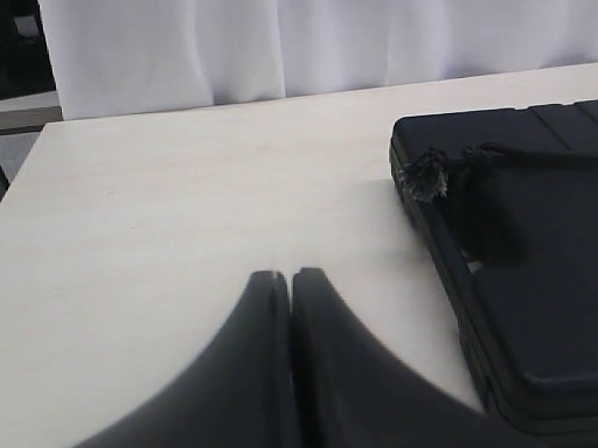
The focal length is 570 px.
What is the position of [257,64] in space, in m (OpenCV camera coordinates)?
(-0.047, -0.181, 0.641)

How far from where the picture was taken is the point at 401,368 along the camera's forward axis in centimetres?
7.9

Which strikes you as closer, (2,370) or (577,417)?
(577,417)

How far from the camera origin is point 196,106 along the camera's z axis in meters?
0.67

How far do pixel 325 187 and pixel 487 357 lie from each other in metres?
0.25

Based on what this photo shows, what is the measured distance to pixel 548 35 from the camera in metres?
0.67

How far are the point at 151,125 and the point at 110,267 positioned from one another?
0.816ft

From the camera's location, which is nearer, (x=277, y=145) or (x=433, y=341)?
(x=433, y=341)

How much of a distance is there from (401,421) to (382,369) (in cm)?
1.5

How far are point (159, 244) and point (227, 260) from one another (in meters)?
0.06

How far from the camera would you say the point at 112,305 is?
406 mm

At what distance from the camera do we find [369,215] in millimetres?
472

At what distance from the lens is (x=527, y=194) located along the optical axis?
37.4 cm

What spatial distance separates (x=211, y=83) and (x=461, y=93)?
0.933ft

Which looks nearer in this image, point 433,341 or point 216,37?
point 433,341

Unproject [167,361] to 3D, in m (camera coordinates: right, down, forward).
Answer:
(-0.081, 0.084, 0.362)

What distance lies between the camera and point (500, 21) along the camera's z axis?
65.3 cm

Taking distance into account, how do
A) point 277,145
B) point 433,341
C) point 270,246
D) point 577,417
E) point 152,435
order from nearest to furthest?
point 152,435 < point 577,417 < point 433,341 < point 270,246 < point 277,145

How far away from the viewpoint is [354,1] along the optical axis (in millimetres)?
614

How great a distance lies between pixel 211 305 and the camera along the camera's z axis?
0.40m

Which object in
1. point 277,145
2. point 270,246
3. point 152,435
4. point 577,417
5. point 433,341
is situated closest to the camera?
point 152,435

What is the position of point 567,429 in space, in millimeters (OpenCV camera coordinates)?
(122, 93, 275)

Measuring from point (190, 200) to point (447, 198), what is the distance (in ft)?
0.74
